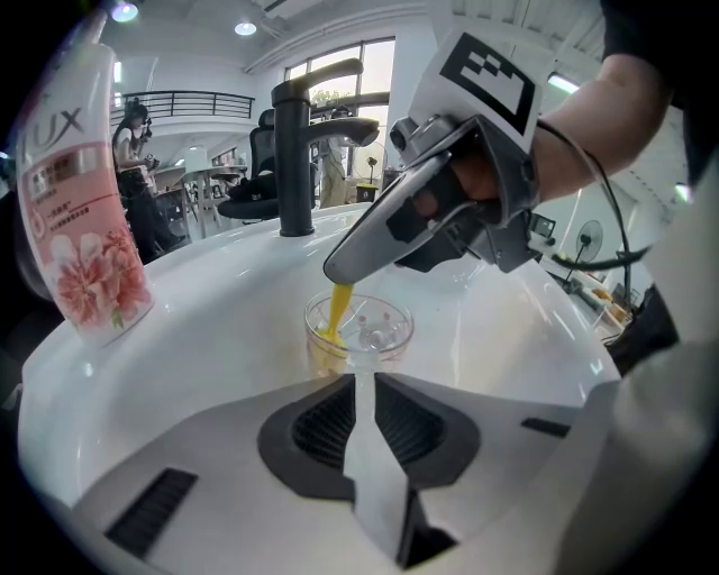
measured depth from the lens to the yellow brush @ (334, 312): 0.146 metres.
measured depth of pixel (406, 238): 0.108 metres.
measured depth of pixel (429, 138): 0.095 metres.
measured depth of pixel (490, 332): 0.206 metres.
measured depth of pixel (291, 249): 0.167 metres.
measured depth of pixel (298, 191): 0.172 metres.
